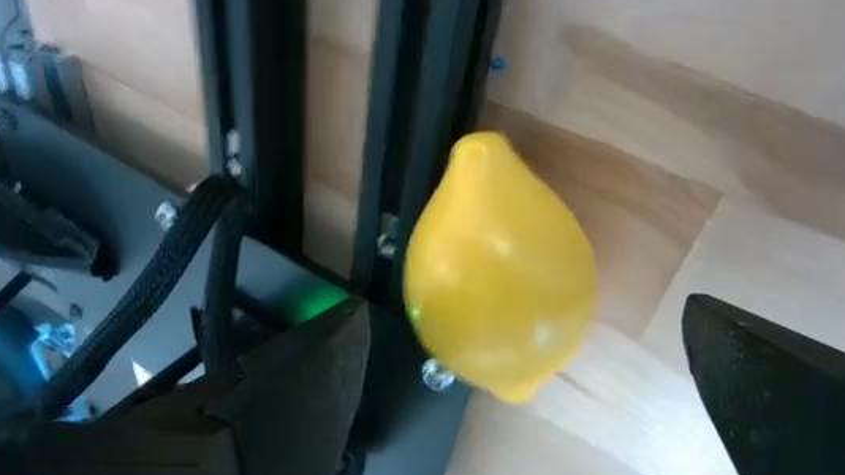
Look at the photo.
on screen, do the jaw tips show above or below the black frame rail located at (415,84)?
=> below
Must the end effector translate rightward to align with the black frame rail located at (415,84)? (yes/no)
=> no
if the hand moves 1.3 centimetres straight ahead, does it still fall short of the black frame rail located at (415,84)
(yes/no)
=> yes
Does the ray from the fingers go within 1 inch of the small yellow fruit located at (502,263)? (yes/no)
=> yes
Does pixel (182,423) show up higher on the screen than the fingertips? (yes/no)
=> no
